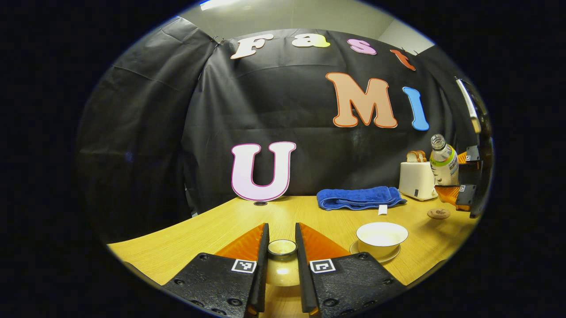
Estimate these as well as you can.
Q1. Depth-wise, how much farther is the spot at pixel (x=397, y=194) than the desk at (x=212, y=230)? [meters]
A1. Approximately 0.130 metres.

Q2. The spot at pixel (x=239, y=220) vs the spot at pixel (x=324, y=126), which is nearer the lens?
A2. The spot at pixel (x=239, y=220).

Q3. I'd like the distance from the camera to the spot at pixel (x=302, y=118). [meters]
A3. Approximately 0.601 metres.

